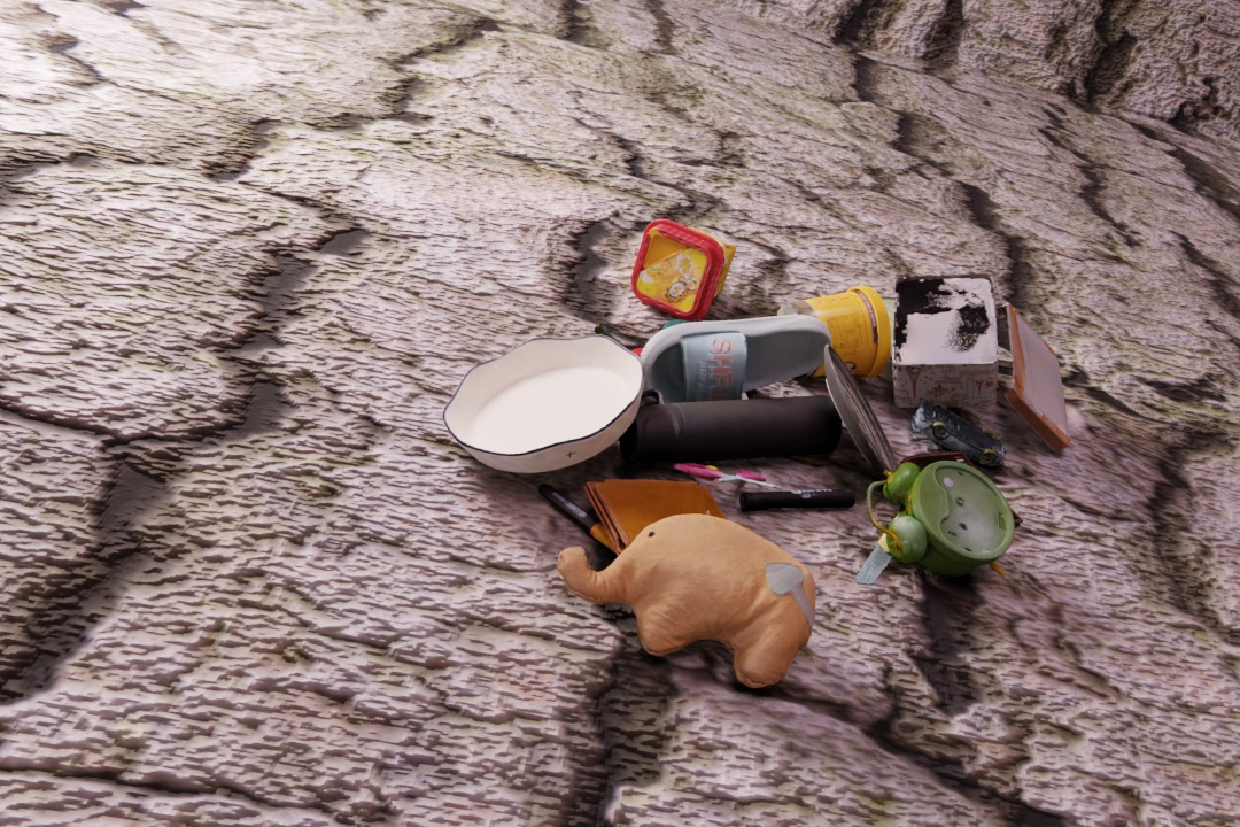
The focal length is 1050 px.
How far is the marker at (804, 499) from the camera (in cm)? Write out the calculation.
Edge pixels: (738, 502), (855, 497)
True span across the view ≈ 12.3 cm
Span in the image = √((855 − 738)² + (502 − 497)²) = 117 px
Distance = focal length × true span / span in the image = 1050 × 12.3 / 117 = 110.4 cm
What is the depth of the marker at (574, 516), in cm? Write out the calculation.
Edge pixels: (537, 488), (617, 551)
True span across the view ≈ 9.7 cm
Span in the image = √((617 − 537)² + (551 − 488)²) = 102 px
Distance = focal length × true span / span in the image = 1050 × 9.7 / 102 = 99.9 cm
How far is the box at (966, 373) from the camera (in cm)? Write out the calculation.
Edge pixels: (891, 364), (1059, 364)
True span across the view ≈ 21.5 cm
Span in the image = 1059 − 891 = 168 px
Distance = focal length × true span / span in the image = 1050 × 21.5 / 168 = 134.4 cm
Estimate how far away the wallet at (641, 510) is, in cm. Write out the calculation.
Edge pixels: (592, 531), (708, 489)
True span across the view ≈ 11.9 cm
Span in the image = √((708 − 592)² + (531 − 489)²) = 123 px
Distance = focal length × true span / span in the image = 1050 × 11.9 / 123 = 101.6 cm
